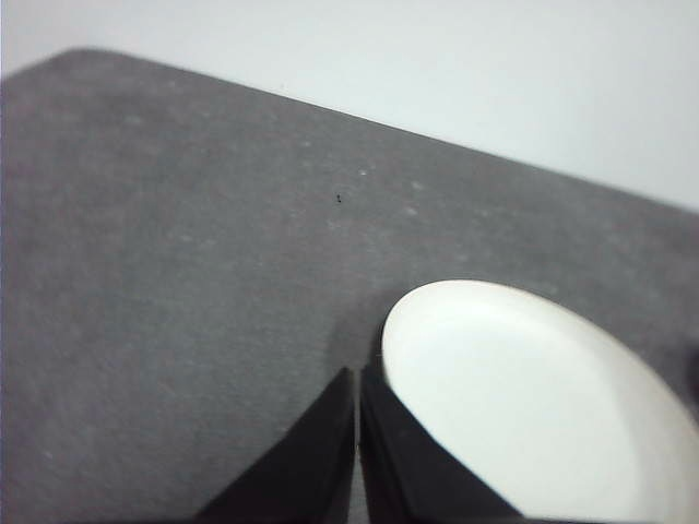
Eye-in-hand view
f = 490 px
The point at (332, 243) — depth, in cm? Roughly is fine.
41 cm

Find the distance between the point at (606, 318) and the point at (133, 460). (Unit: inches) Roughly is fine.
15 in

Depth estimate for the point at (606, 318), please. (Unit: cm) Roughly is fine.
44 cm

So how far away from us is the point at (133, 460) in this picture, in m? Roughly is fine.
0.21 m

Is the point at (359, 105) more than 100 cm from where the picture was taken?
nope

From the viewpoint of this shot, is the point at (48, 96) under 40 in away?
yep

